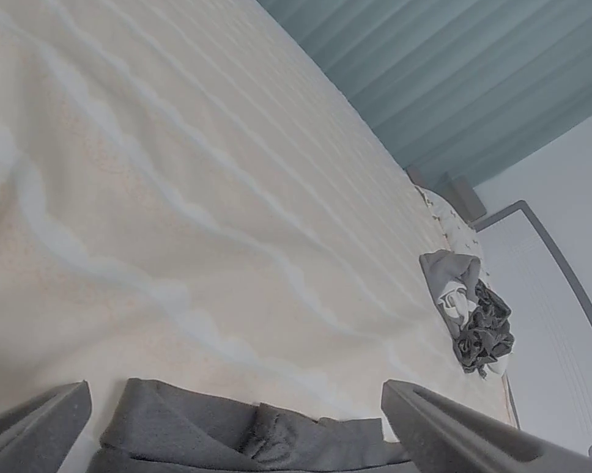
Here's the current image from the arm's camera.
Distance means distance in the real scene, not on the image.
From the point at <452, 286> to the point at <498, 55> it is 139.9 centimetres.
Of the point at <452, 286> and the point at <66, 60>, nearest the camera position is the point at <66, 60>.
Measured from the camera, the point at <407, 327> is 41.3 centimetres away.
Relative to the camera, the point at <124, 104> sits at a depth of 17.5 centimetres.
